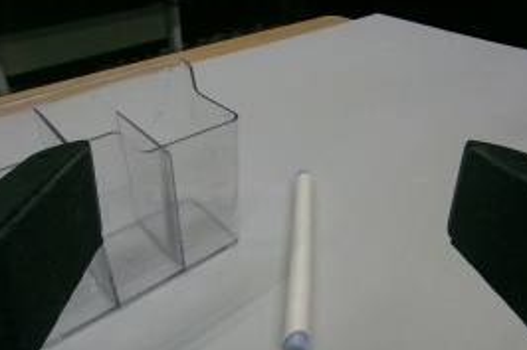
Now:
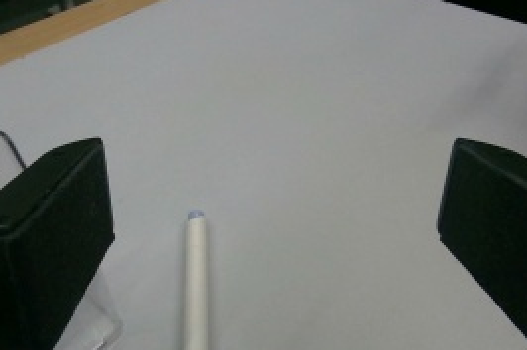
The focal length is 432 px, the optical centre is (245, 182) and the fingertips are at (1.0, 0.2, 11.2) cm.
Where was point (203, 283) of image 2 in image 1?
[308, 216]
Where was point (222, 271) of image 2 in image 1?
[323, 214]
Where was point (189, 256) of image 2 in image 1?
[297, 198]
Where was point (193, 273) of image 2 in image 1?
[300, 209]
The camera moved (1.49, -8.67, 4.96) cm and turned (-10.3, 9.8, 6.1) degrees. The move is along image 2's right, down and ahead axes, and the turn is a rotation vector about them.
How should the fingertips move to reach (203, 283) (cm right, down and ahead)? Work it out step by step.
In image 1: (308, 216)
Lens distortion: small
With the camera's turn undone = (308, 216) rotated by (10.3, -9.8, -6.1) degrees = (233, 135)
Shift in y = 135 − 283 = -148 px
Pixels from centre = 135 − 182 = -47 px
Depth = (focal length × move down − pixels from centre × move ahead) / shift = (432 × (-8.67) − (-47) × 4.96) / (-148) = (-3745.44 − (-233.12)) / (-148) = -3512.32 / (-148) = 23.7 cm
Right of the camera = (x − centre x) × depth / focal length = (203 − 245) × 23.7 / 432 = -2.3 cm
Down from the camera = (y − centre y) × depth / focal length = (283 − 182) × 23.7 / 432 = 5.5 cm
From the fingertips = (right, down, depth) − fingertips = (-2.3, 5.5, 23.7) − (1.0, 0.2, 11.2) = (-3.3, 5.3, 12.5) cm
Between the fingers? no
